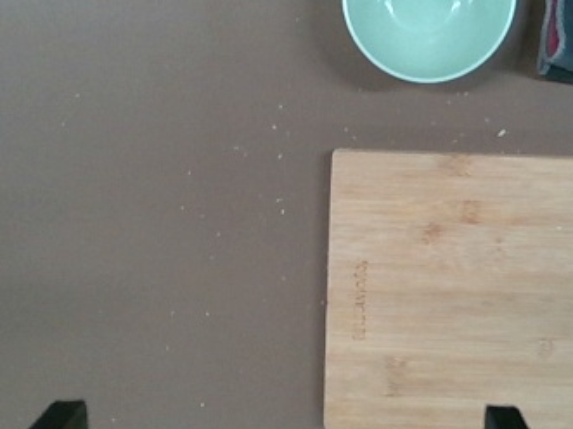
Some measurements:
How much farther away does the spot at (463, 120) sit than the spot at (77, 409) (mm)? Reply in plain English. The spot at (463, 120) is 365 mm farther back.
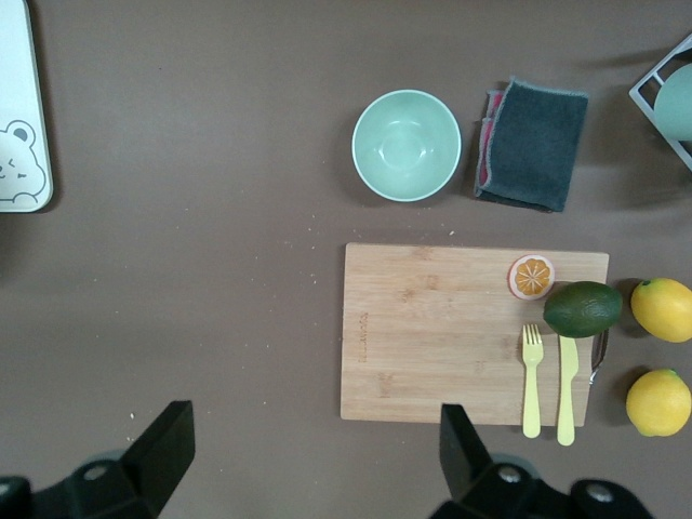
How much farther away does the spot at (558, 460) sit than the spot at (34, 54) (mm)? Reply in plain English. The spot at (558, 460) is 82 mm farther back.
